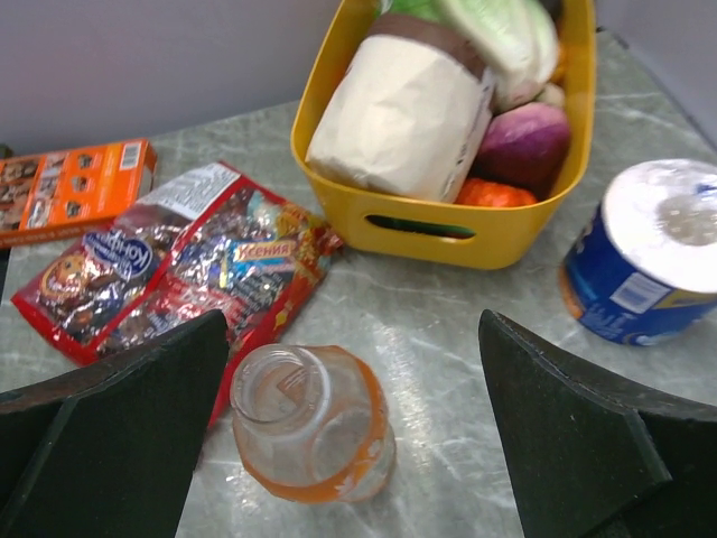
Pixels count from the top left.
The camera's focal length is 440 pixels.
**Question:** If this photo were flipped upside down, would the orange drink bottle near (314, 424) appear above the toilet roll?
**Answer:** Yes

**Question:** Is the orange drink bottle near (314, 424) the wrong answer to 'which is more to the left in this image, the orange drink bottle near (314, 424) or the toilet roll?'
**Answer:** No

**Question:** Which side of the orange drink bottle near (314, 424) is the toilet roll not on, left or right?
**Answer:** Left

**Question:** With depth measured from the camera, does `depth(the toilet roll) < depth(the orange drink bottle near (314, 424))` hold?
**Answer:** No

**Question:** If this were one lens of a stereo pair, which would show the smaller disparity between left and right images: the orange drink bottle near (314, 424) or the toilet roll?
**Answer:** The toilet roll

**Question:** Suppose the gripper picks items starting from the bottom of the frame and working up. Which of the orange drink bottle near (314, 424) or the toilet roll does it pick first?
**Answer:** The orange drink bottle

